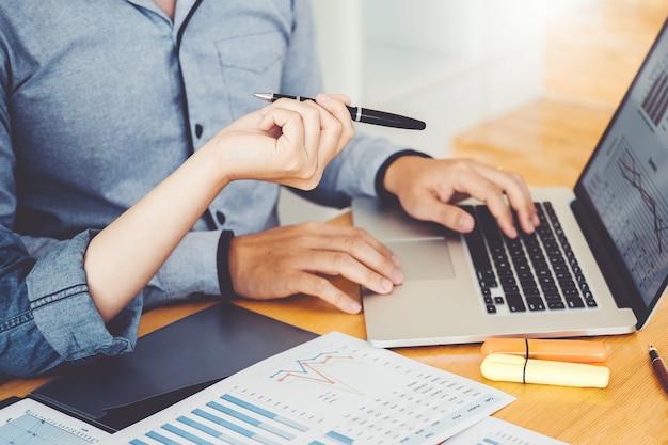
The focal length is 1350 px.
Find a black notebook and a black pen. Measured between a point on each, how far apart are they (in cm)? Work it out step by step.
Black notebook: pixel (169, 365), depth ≈ 114.8 cm
Black pen: pixel (361, 114), depth ≈ 118.3 cm
Gap across the image ≈ 27.2 cm
Depth gap = 118.3 − 114.8 = 3.5 cm
Straight-line distance = √(gap across the image² + depth gap²) = √(27.2² + 3.5²) = 27.4 cm
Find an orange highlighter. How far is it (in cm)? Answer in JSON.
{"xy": [549, 349], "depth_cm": 112.3}
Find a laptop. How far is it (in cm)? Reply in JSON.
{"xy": [541, 266], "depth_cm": 127.2}
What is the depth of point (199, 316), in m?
1.238
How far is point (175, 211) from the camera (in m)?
1.128
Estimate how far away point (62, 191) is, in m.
1.364
